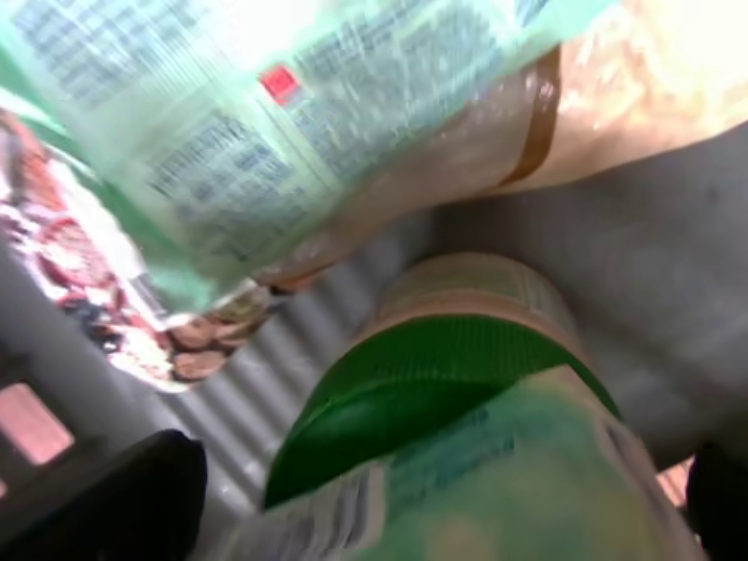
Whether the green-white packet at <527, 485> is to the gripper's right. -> yes
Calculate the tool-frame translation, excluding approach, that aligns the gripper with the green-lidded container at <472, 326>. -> 7 mm to the right, then 24 mm up
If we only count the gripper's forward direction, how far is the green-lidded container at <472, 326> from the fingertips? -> 10 mm
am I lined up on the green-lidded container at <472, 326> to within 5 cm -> yes
